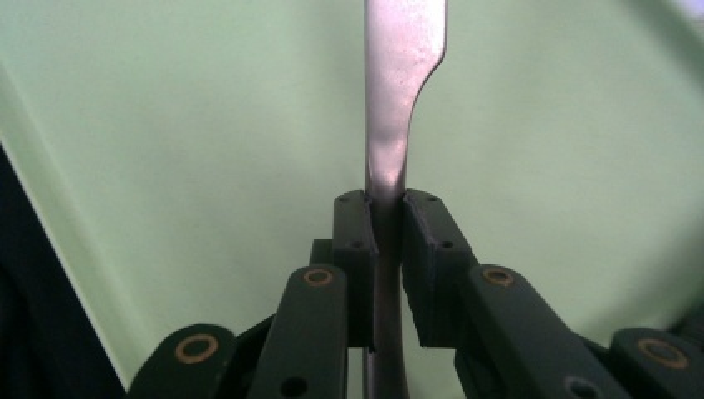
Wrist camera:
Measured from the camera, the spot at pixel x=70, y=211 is 180 mm away.
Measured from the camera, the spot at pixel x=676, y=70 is 136 mm away.
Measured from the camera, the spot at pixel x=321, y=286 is 68 mm away.
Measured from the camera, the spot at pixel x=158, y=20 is 179 mm away.
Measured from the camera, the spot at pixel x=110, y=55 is 182 mm away.
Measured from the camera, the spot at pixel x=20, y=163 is 180 mm away.
